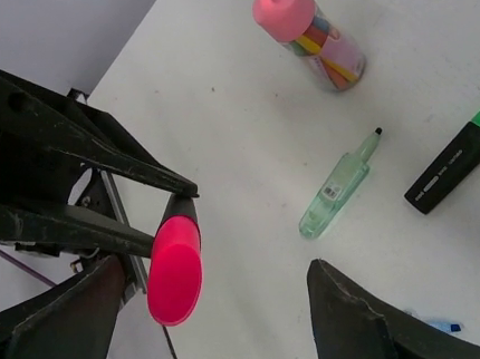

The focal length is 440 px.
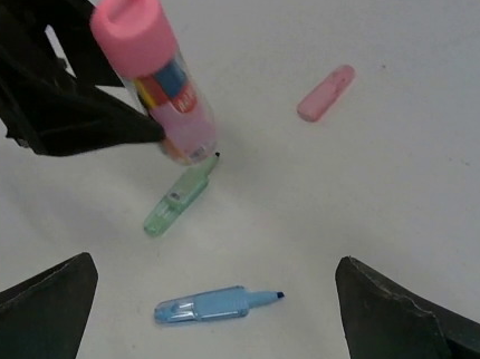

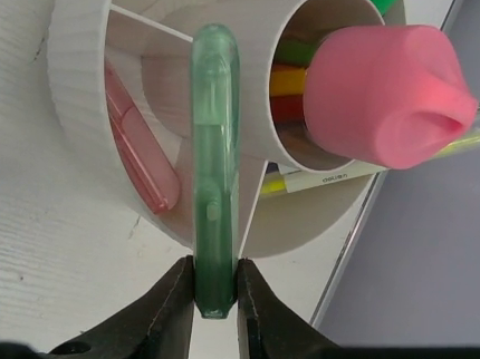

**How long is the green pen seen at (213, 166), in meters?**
About 0.082 m.

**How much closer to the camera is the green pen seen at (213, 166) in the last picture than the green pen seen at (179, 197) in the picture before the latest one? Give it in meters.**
0.330 m.

